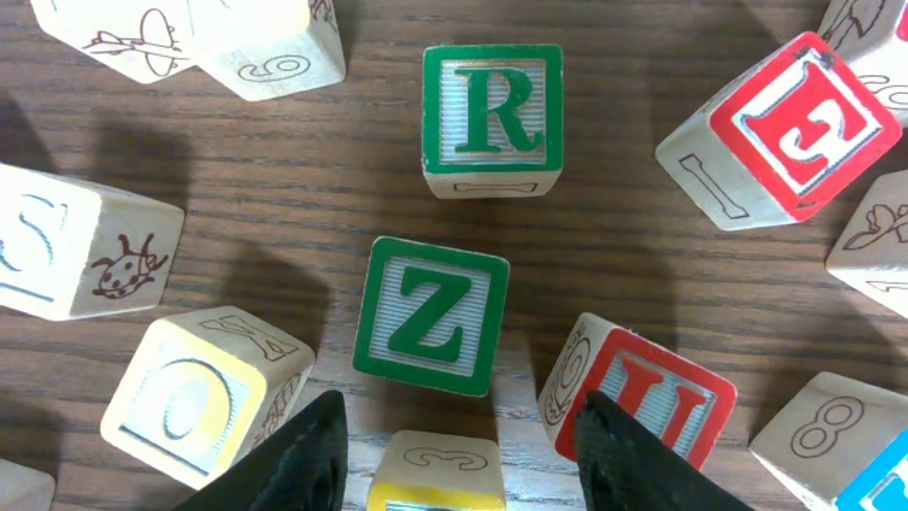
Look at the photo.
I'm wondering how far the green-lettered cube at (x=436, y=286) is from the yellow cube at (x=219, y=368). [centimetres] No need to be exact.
5 centimetres
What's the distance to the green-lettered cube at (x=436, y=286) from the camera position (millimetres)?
96 millimetres
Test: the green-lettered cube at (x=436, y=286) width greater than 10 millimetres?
yes
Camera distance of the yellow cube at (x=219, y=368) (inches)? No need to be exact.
4 inches
